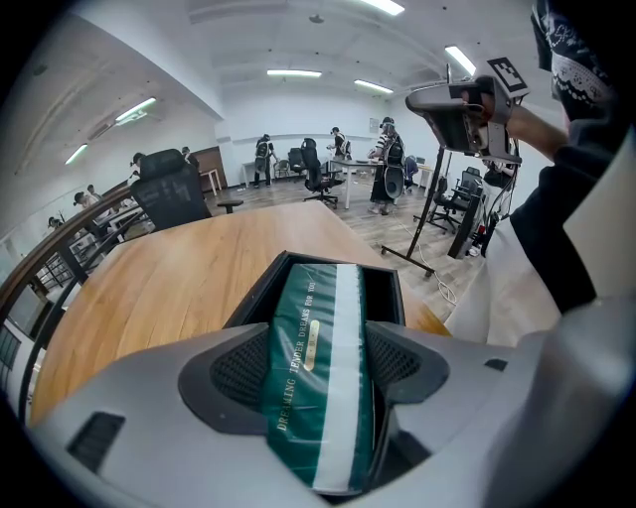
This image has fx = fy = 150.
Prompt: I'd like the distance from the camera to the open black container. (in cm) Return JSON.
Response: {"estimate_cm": 13.2}

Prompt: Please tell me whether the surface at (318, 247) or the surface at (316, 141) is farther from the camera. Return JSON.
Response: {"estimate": "surface at (316, 141)"}

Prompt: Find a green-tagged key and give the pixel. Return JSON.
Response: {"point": null}

